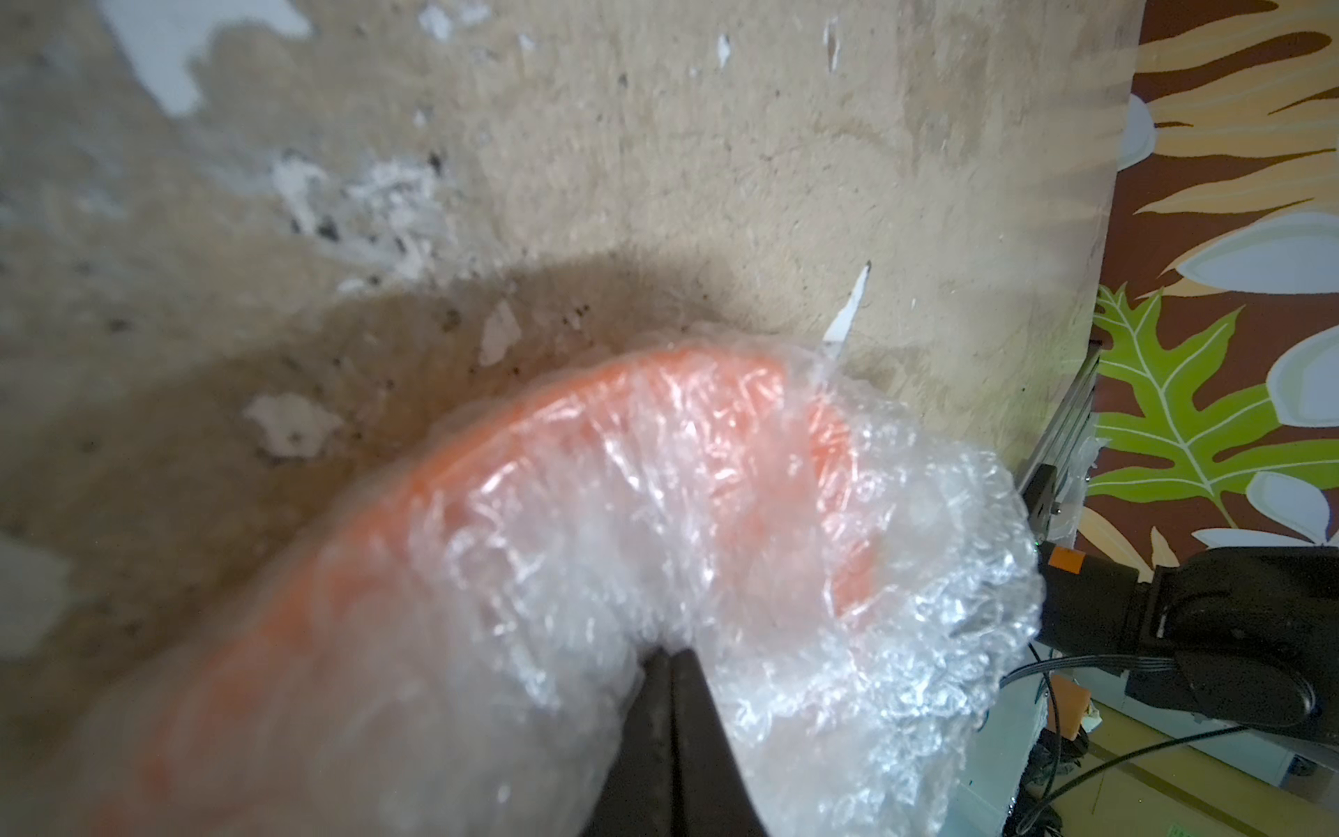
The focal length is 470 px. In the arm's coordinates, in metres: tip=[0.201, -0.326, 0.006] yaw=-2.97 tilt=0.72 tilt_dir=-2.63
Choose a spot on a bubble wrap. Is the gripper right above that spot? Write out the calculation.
Bubble wrap: pixel (699, 495)
Spot straight below the gripper: (641, 653)
Gap right in the image ≈ 0.010 m
Gap up in the image ≈ 0.034 m
Image right, in the arm's axes = (cos(yaw), sin(yaw)) = (cos(-2.97), sin(-2.97)) = (-0.985, -0.171)
Image up, in the arm's axes = (-sin(yaw), cos(yaw)) = (0.171, -0.985)
Move = gap right × image right + gap up × image up = 0.010 × (-0.985, -0.171) + 0.034 × (0.171, -0.985) = (-0.004, -0.035) m
Goal = tip + move = (0.201, -0.326) + (-0.004, -0.035) = (0.197, -0.361) m
Distance to move = √((-0.004)² + (-0.035)²) = 0.035 m
Lined up (within 0.02 m)? 0.035 ≥ 0.02, so no
